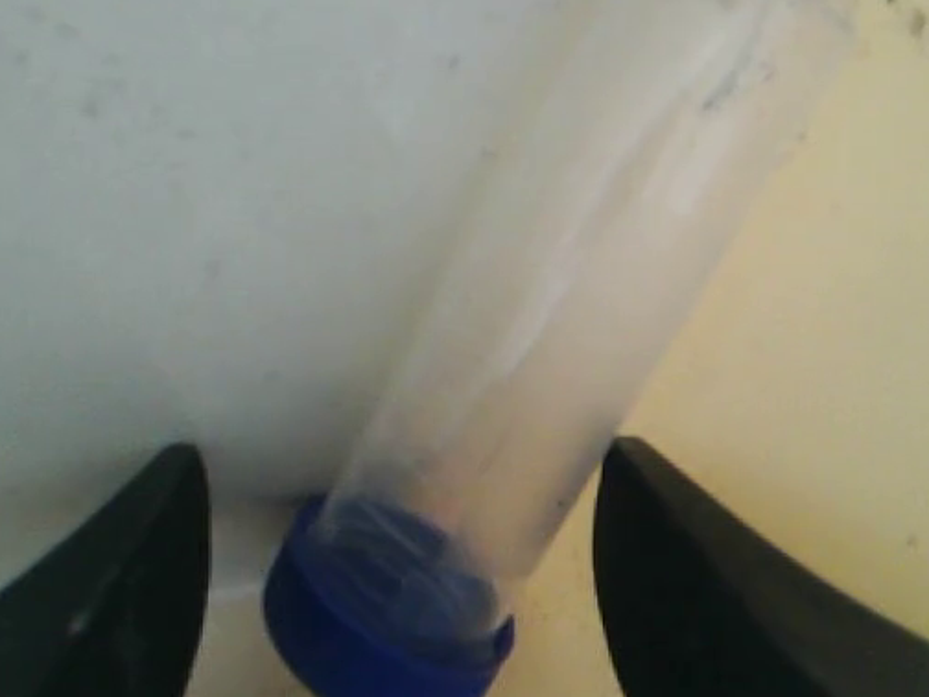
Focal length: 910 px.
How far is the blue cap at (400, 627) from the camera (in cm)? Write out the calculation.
True size: about 3.1 cm
Opposite edges: (279, 555), (491, 682)
Apparent size = sqrt((491 - 279)^2 + (682 - 555)^2) = 247 px
Distance from the camera = focal length * true size / apparent size = 910 * 3.1 / 247 = 11.4 cm
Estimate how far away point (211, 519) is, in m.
0.12
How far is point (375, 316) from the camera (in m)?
0.12
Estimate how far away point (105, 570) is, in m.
0.09
